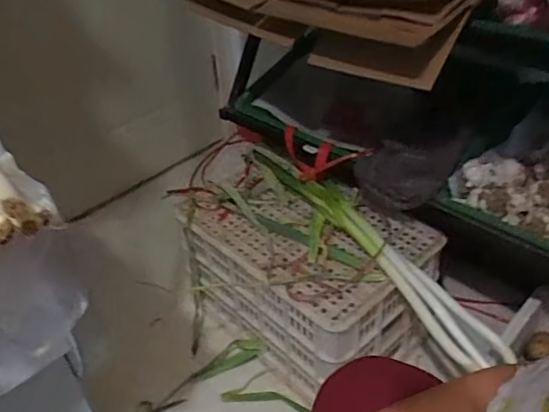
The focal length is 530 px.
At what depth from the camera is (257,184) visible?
1.017 m

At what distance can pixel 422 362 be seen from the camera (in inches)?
40.40

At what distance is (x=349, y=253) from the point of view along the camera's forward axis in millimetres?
913

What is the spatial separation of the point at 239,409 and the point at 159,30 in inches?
31.61

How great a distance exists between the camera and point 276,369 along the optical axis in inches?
40.91

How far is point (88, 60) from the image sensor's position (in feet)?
4.596

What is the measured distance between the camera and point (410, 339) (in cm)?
100.5

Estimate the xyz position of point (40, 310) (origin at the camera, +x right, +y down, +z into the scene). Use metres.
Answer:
(-0.246, 0.110, 0.563)

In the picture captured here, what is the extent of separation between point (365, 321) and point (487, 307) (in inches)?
13.44

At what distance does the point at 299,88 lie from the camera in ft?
2.896

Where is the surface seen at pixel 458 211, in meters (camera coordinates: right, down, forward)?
(0.279, 0.008, 0.808)

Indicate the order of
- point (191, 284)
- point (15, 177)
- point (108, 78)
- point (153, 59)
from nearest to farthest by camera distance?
point (15, 177) < point (191, 284) < point (153, 59) < point (108, 78)

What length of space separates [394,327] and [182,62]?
757 mm

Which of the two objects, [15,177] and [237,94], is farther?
[237,94]

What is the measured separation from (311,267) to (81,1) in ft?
2.652

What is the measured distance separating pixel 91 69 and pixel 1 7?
0.819ft

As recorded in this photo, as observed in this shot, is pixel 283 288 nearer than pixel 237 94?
Yes

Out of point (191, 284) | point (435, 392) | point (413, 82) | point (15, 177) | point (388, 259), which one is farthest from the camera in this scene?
point (191, 284)

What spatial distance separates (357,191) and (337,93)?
173 millimetres

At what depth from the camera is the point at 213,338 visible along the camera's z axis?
1.125 metres

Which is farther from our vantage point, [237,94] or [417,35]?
[237,94]

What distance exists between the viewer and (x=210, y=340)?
1.123m

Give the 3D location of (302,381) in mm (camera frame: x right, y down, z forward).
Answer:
(52, 325, 990)
